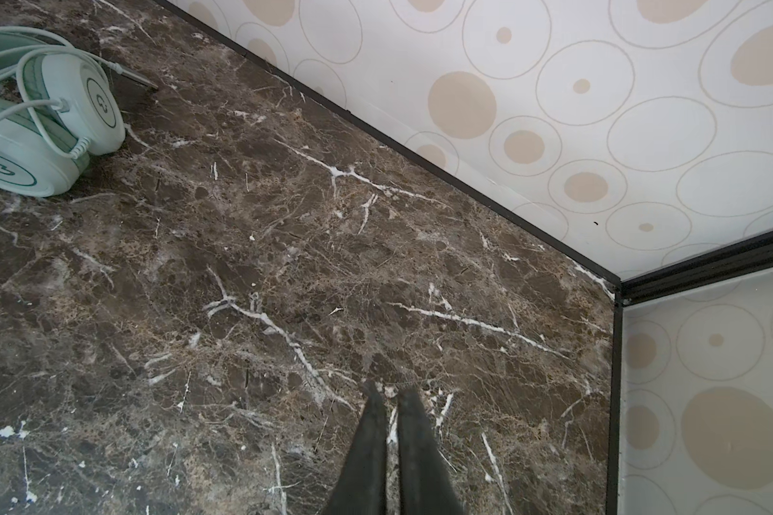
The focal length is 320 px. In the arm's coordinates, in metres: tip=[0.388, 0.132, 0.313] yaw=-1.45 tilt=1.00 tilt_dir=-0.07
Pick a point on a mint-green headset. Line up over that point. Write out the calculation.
Mint-green headset: pixel (22, 153)
Where the gripper would land: (311, 412)
Error right in the image ≈ -0.288 m
Error up in the image ≈ 0.197 m
Image right, in the arm's axes = (cos(yaw), sin(yaw)) = (cos(-1.45), sin(-1.45)) = (0.121, -0.993)
Image up, in the arm's axes = (-sin(yaw), cos(yaw)) = (0.993, 0.121)
Move = error right · image right + error up · image up = -0.288 · (0.121, -0.993) + 0.197 · (0.993, 0.121) = (0.161, 0.310) m
Target = tip + move = (0.388, 0.132) + (0.161, 0.310) = (0.549, 0.442) m
Distance to move = √(0.161² + 0.310²) = 0.349 m
Lined up before moving (within 0.02 m)? 0.349 ≥ 0.02, so no
